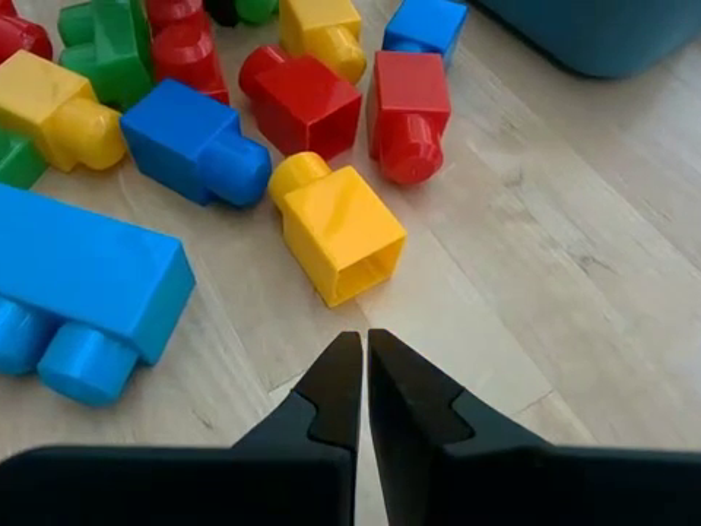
To get to the yellow block located at column 40, row 97 in this view, which way must the red block located at column 409, row 100 slide, left or right? -> left
Does a 3 inches forward stroke of the gripper leave the fingertips short of the red block located at column 409, row 100? -> Yes
down or up in the image to keep the gripper away from the yellow block located at column 40, row 97? -> down
